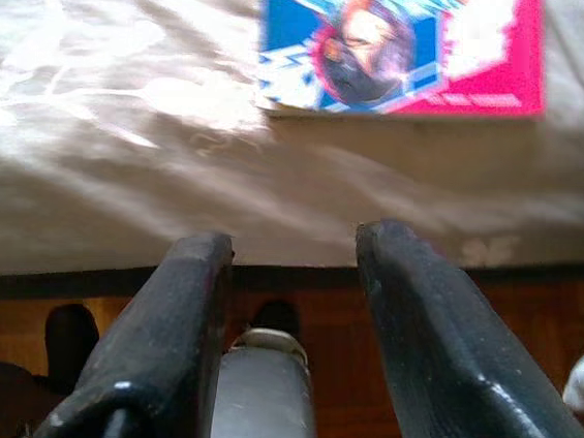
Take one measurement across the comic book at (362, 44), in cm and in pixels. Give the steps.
True size ≈ 14.9 cm
Edges: (260, 44), (541, 44)
Apparent size = 541 − 260 = 281 px
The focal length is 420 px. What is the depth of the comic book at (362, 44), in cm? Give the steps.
Depth = focal length × true size / apparent size = 420 × 14.9 / 281 = 22.3 cm
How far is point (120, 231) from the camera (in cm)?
26.5
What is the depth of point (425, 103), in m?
0.216
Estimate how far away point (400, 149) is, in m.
0.233
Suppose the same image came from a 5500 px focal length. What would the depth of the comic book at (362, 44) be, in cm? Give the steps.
Depth = focal length × true size / apparent size = 5500 × 14.9 / 281 = 291.6 cm
